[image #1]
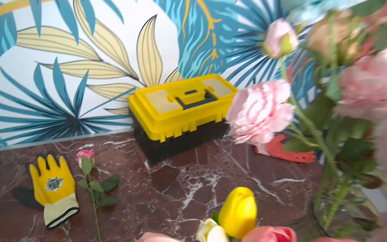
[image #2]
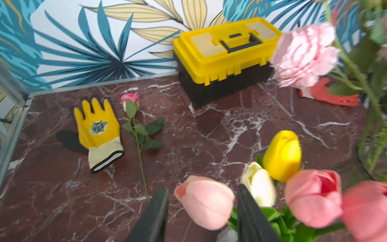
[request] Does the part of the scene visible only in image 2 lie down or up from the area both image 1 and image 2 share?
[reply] down
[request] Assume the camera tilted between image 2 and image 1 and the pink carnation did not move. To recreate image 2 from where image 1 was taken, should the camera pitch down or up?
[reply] down
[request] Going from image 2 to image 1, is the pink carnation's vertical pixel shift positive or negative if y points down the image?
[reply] positive
